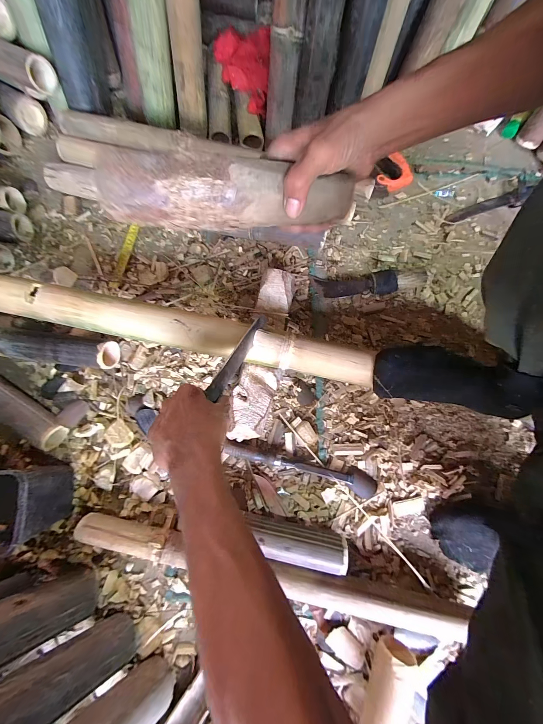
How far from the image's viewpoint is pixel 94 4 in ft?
1.808

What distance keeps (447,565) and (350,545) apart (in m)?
0.170

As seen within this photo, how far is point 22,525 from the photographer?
1.255ft

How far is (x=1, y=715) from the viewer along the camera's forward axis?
0.287 metres

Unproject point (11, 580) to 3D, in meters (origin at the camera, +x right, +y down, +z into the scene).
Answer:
(-0.428, 0.360, 0.443)

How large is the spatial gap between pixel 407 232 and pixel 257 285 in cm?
36.7

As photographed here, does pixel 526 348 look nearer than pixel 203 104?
Yes

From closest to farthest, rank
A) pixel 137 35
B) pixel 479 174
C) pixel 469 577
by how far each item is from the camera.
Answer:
pixel 469 577
pixel 137 35
pixel 479 174

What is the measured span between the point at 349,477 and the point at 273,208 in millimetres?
446

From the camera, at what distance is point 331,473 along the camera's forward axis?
49.1 centimetres

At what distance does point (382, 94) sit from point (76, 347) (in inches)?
21.81

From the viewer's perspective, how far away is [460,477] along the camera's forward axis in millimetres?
487

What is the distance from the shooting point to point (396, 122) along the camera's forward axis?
0.841 feet

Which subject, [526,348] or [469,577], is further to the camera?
[469,577]

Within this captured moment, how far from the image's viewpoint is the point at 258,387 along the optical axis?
499 millimetres

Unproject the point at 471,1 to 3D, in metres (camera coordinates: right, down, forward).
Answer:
(0.392, -0.705, 0.526)

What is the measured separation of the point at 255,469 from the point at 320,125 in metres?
0.499

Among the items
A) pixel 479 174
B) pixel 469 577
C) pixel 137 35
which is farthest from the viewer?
pixel 479 174

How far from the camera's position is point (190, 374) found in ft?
1.761

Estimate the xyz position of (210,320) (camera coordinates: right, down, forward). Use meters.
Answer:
(-0.105, -0.071, 0.460)

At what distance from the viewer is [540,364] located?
29.3cm

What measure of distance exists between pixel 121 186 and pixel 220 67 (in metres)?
0.665
